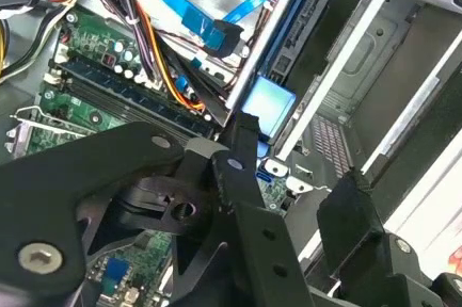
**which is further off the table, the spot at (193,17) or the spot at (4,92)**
The spot at (193,17)

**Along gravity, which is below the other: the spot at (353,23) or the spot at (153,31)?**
The spot at (153,31)

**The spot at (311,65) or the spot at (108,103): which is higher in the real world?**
The spot at (311,65)

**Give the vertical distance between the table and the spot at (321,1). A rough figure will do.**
149 mm

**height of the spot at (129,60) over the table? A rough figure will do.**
17 mm

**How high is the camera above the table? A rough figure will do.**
365 mm

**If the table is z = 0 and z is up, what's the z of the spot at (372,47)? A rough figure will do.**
0 mm

